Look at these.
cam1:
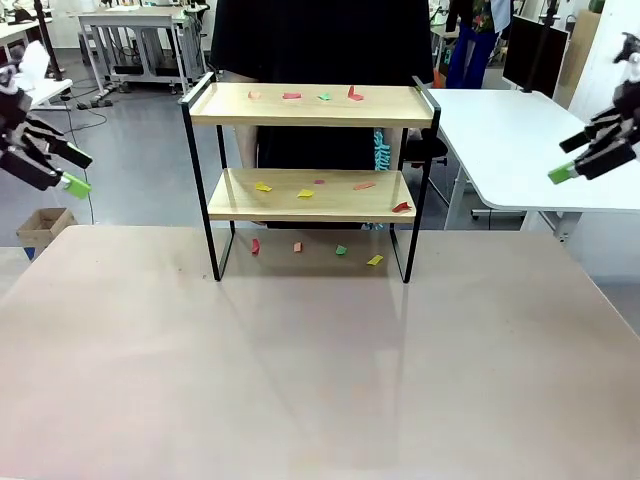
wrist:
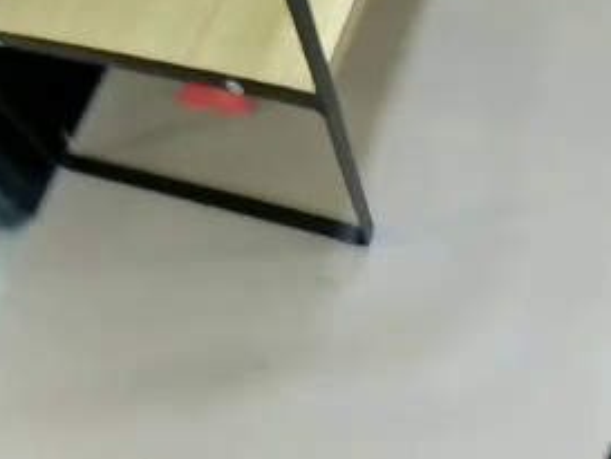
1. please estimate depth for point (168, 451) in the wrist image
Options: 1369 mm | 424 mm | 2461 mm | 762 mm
424 mm
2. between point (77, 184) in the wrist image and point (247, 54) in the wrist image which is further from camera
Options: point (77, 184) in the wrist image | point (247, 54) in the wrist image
point (77, 184) in the wrist image
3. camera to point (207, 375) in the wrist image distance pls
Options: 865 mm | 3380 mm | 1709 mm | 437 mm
437 mm
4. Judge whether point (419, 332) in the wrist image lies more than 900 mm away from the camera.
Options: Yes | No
No
